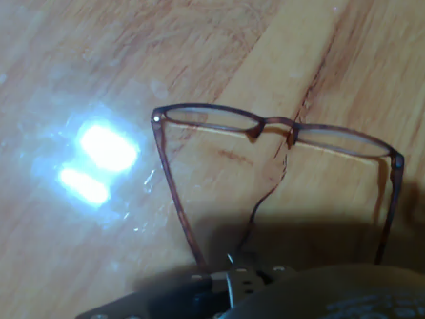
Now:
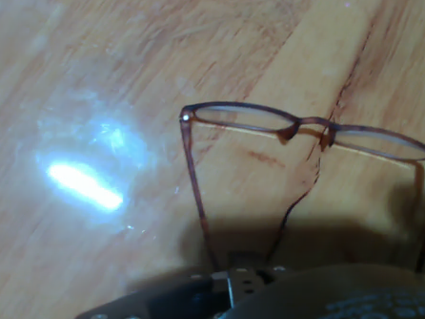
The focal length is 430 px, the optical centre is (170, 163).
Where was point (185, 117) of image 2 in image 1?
[156, 119]
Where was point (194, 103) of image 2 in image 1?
[166, 105]
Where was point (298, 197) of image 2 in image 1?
[266, 193]
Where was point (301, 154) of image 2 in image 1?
[269, 152]
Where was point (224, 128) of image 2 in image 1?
[195, 128]
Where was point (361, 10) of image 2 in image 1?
[326, 15]
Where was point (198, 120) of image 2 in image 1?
[171, 121]
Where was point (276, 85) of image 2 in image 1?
[246, 87]
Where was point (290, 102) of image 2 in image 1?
[258, 103]
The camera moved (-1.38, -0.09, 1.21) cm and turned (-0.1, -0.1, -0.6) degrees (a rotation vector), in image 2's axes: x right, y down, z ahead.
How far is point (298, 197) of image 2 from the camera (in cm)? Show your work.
Match in image 1: (266, 193)
Lens distortion: small
Without the rotation = (266, 193) rotated by (0.1, 0.1, 0.6) degrees = (266, 193)
Parallax in x = 266 - 298 = -32 px
Pixels from centre = 266 - 170 = 96 px
Depth = (focal length * move right - pixels from centre * move ahead) / parallax = (430 * (-1.38) - 96 * 1.21) / (-32) = (-593.4 - 116.16) / (-32) = -709.56 / (-32) = 22.2 cm
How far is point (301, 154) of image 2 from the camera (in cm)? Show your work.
Match in image 1: (269, 152)
Lens distortion: small
Without the rotation = (269, 152) rotated by (0.1, 0.1, 0.6) degrees = (270, 152)
Parallax in x = 270 - 301 = -31 px
Pixels from centre = 270 - 170 = 100 px
Depth = (focal length * move right - pixels from centre * move ahead) / parallax = (430 * (-1.38) - 100 * 1.21) / (-31) = (-593.4 - 121) / (-31) = -714.4 / (-31) = 23.0 cm
